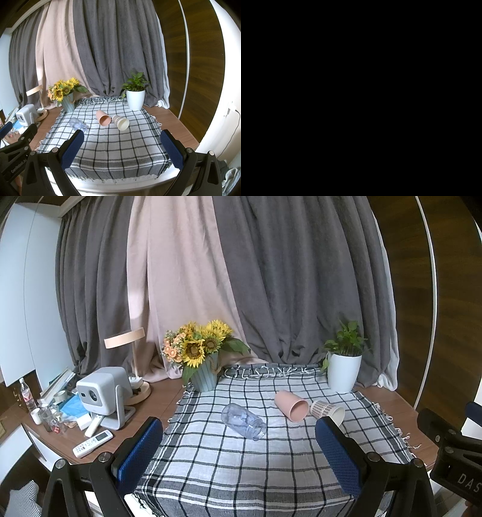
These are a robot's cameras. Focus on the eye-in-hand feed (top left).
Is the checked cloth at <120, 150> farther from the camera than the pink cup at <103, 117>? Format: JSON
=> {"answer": false}
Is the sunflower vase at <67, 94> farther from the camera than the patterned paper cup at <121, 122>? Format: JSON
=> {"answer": true}
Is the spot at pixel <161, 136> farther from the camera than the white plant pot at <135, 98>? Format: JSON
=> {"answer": false}
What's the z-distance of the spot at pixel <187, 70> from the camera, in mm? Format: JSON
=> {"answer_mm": 423}
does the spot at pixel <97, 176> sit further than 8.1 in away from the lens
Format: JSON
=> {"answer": true}
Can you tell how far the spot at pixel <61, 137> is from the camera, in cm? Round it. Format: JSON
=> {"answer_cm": 45}
